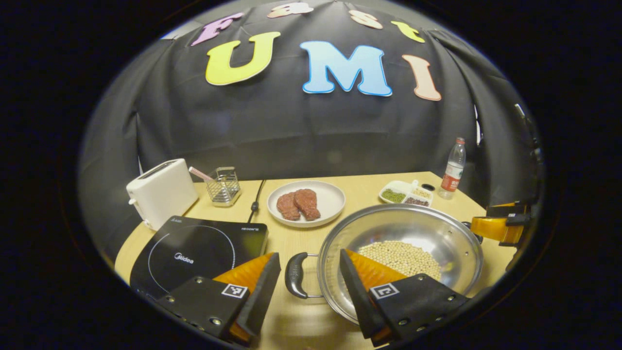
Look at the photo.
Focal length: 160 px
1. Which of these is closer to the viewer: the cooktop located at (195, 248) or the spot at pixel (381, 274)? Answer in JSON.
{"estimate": "spot at pixel (381, 274)"}
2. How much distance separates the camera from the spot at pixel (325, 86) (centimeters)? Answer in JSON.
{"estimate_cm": 51.4}
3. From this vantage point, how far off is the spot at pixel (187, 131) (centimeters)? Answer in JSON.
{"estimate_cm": 51.8}
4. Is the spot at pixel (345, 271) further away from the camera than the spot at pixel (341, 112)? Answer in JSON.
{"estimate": false}
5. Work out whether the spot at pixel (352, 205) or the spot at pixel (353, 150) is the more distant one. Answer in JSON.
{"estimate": "spot at pixel (353, 150)"}
